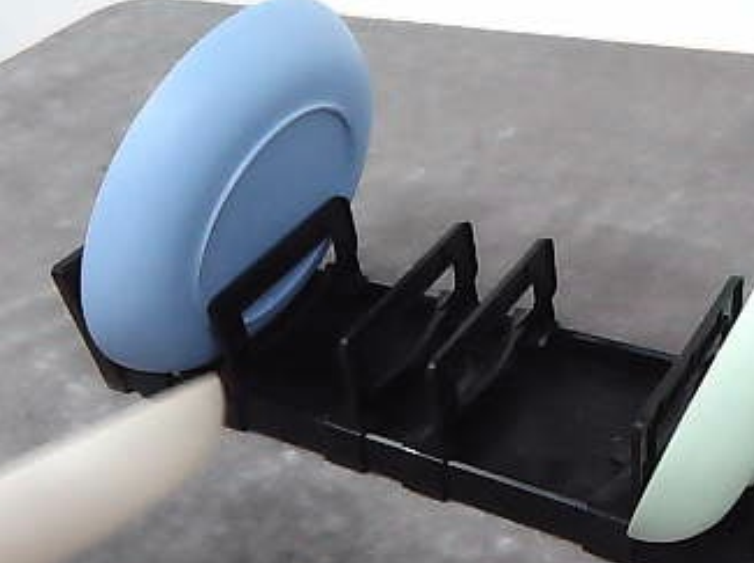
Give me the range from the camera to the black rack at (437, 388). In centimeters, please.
around 43 cm
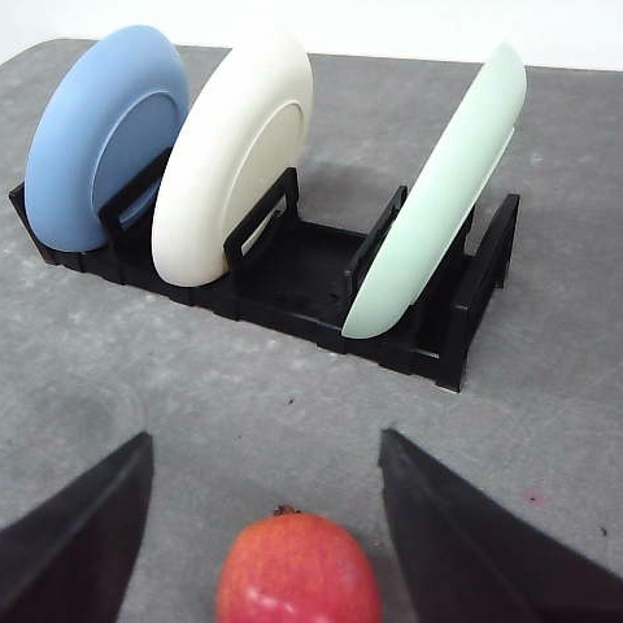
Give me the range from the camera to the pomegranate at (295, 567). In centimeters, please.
around 26 cm
